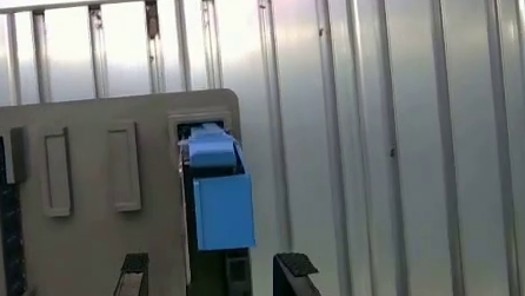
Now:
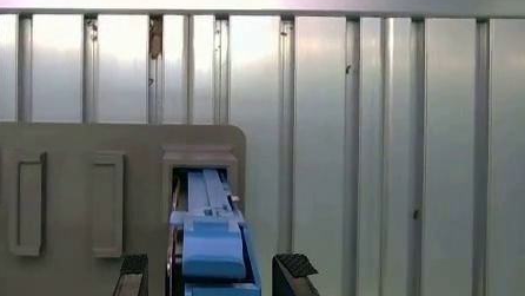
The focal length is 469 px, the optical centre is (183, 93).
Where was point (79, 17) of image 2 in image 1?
[84, 8]
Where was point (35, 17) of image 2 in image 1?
[47, 12]
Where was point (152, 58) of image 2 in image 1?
[151, 38]
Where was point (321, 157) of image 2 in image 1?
[305, 109]
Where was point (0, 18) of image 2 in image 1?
[16, 16]
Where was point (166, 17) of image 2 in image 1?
[159, 1]
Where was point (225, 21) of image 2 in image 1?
[211, 0]
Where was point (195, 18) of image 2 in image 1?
[185, 0]
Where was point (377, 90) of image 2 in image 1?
[347, 47]
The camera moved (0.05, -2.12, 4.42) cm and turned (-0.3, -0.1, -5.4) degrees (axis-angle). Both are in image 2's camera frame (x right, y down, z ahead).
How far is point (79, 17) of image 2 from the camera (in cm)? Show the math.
In image 1: (84, 8)
Lens distortion: small
Corrected for the turn = (84, 8) rotated by (0.3, 0.1, 5.4) degrees = (93, -3)
Disparity in y = -3 - 17 = -20 px
Pixels from centre = -3 - 93 = -96 px
Depth = (focal length · move down - pixels from centre · move ahead) / disparity = (469 · (-2.12) - (-96) · 4.42) / (-20) = (-994.28 - (-424.32)) / (-20) = -569.96 / (-20) = 28.5 cm
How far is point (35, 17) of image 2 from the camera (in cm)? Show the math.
In image 1: (47, 12)
Lens distortion: small
Corrected for the turn = (47, 12) rotated by (0.3, 0.1, 5.4) degrees = (56, -3)
Disparity in x = 56 - 35 = 21 px
Pixels from centre = 56 - 183 = -127 px
Depth = (focal length · move right - pixels from centre · move ahead) / disparity = (469 · 0.05 - (-127) · 4.42) / 21 = (23.45 - (-561.34)) / 21 = 584.79 / 21 = 27.8 cm
